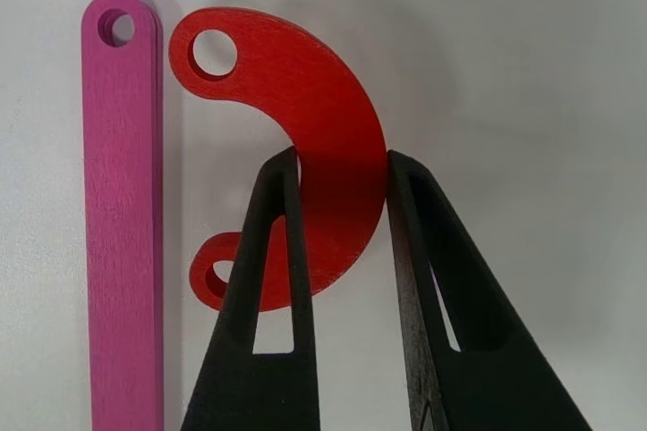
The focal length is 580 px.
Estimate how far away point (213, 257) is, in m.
0.14
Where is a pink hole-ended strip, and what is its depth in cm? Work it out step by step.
Location: (119, 63)
Edges: (86, 240), (161, 240)
Apparent size = 161 - 86 = 75 px
Actual size ≈ 1.9 cm
Depth = focal length * actual size / apparent size = 580 * 1.9 / 75 = 14.7 cm
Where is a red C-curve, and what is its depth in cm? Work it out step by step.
Location: (291, 79)
Edges: (222, 7), (369, 240)
Apparent size = sqrt((369 - 222)^2 + (240 - 7)^2) = 275 px
Actual size ≈ 5.8 cm
Depth = focal length * actual size / apparent size = 580 * 5.8 / 275 = 12.2 cm
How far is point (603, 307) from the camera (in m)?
0.14
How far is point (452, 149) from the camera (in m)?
0.14
